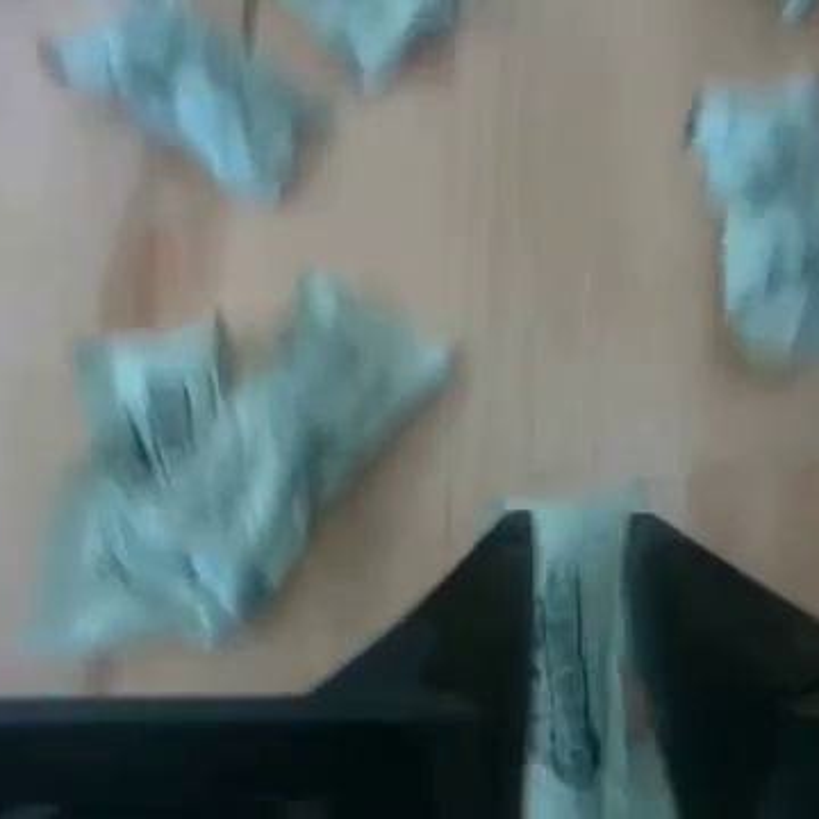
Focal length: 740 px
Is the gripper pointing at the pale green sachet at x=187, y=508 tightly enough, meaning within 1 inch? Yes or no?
no
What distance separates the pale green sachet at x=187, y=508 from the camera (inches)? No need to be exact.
approx. 5 inches
